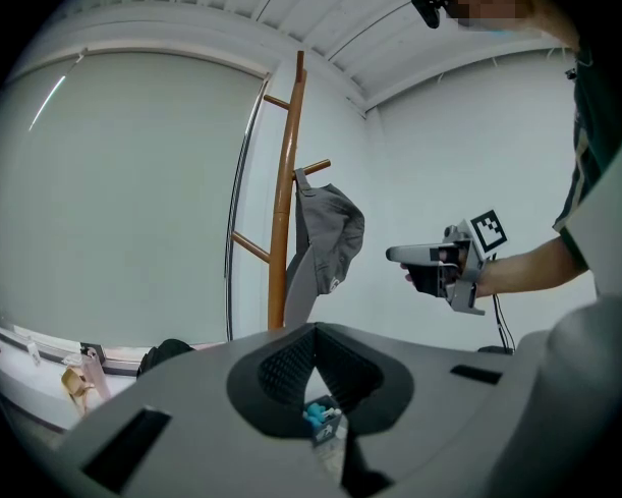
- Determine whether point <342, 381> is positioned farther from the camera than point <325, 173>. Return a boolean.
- false
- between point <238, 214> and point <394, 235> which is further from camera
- point <394, 235>
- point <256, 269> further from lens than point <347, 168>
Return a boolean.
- false
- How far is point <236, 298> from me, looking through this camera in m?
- approx. 0.608 metres
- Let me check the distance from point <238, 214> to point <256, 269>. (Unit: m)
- approx. 0.265 metres
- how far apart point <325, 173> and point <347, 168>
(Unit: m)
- approx. 0.216 metres
